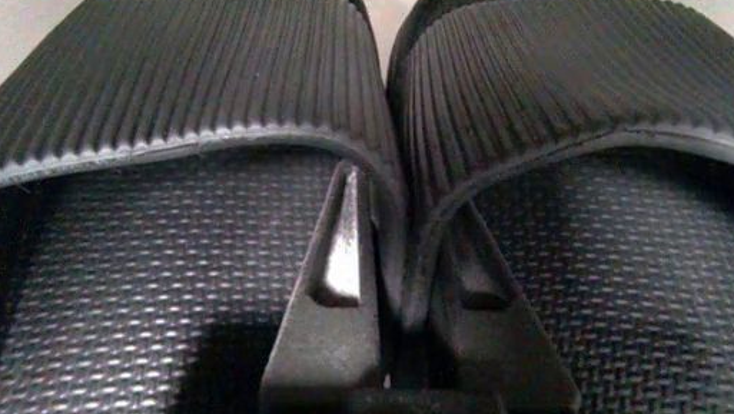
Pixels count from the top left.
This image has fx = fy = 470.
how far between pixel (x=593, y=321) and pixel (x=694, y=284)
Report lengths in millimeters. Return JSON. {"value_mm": 31}
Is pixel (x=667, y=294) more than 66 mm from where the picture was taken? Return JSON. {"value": true}
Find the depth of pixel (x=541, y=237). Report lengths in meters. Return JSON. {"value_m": 0.127}
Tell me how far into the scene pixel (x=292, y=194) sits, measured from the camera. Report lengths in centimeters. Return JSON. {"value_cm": 12.7}
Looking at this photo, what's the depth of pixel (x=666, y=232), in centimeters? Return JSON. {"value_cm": 12.8}
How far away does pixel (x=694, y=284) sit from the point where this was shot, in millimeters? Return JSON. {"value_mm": 123}
